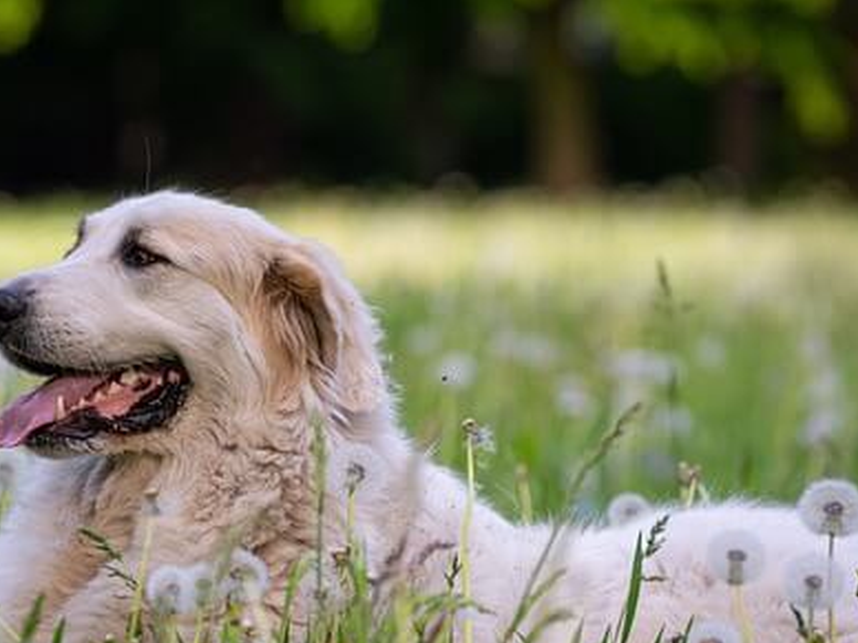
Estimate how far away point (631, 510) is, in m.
3.874
